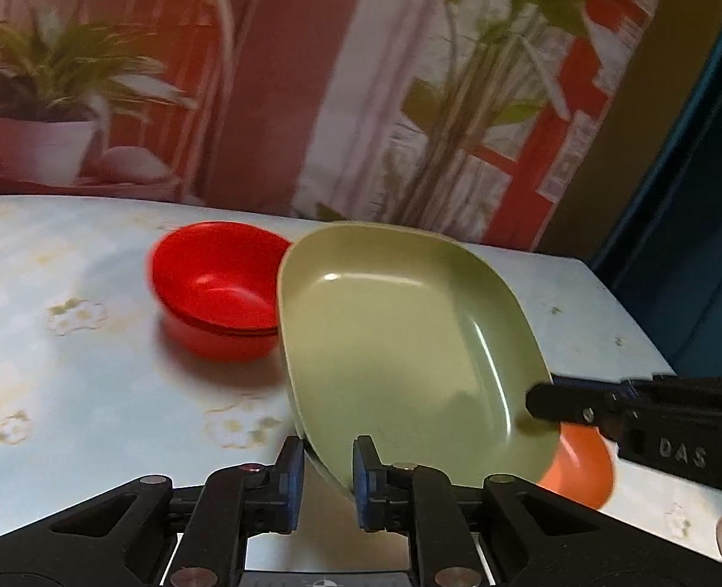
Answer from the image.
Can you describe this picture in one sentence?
Black grippers are at a pale green dish tilted up over a table with a light flowered covering, with red and orange dishware behind it and a backdrop showing plants.
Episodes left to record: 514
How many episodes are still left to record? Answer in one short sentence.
There are 514 episodes left to record.
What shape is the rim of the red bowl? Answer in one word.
Round
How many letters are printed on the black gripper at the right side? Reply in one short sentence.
There are three letters printed on it.
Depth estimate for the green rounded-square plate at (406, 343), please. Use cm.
22.5
